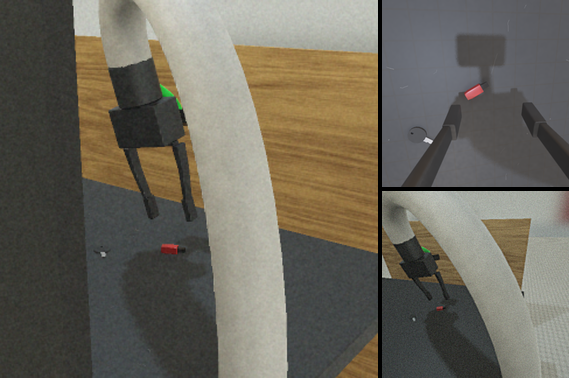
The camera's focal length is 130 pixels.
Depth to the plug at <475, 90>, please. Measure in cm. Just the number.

19.6

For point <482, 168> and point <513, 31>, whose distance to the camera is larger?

point <482, 168>

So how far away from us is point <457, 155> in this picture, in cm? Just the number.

23.5

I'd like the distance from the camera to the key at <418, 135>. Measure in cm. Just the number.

21.1

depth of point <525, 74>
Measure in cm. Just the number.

21.3

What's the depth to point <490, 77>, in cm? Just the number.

20.7

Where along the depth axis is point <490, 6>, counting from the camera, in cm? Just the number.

18.2

